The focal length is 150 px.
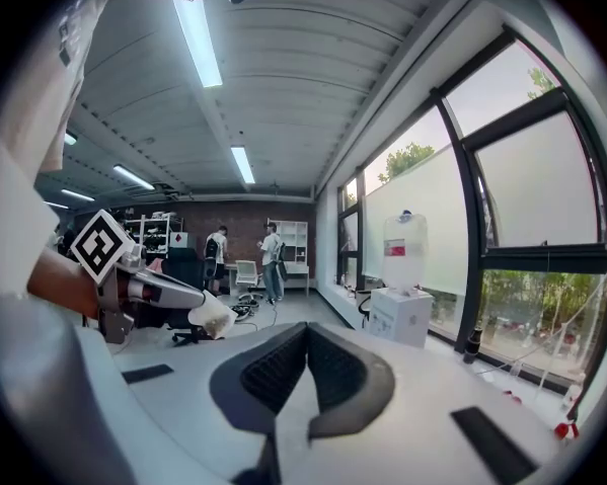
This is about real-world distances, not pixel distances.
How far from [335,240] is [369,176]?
1.523 meters

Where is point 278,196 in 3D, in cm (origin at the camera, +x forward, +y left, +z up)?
(390.8, 67.0, 120.1)

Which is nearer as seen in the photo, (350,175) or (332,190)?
(350,175)

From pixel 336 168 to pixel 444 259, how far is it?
7.732 ft

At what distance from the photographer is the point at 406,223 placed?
0.784 m

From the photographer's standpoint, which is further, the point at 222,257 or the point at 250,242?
the point at 250,242

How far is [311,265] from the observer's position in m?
4.255

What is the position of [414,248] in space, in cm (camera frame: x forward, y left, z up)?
(74.9, -63.7, -3.2)

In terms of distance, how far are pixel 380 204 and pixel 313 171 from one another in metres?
1.886

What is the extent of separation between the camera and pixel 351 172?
8.869 feet

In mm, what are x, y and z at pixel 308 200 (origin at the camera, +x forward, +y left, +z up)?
(4103, -135, 1143)

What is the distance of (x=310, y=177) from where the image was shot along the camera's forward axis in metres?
3.559

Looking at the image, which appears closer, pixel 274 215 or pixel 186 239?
pixel 186 239

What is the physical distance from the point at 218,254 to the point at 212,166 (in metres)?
1.931

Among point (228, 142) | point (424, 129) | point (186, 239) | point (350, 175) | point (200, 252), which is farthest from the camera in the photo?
point (200, 252)

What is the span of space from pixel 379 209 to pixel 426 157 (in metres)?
0.935

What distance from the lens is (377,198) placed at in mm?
2047

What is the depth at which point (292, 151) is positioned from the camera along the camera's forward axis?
255.2 cm

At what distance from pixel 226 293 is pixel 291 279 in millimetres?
1738

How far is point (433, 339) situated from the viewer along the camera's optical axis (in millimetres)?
916

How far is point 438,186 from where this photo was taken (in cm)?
105.6

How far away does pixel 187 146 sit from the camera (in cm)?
209.8

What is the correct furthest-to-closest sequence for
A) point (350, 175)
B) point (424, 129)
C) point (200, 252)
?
point (200, 252) → point (350, 175) → point (424, 129)
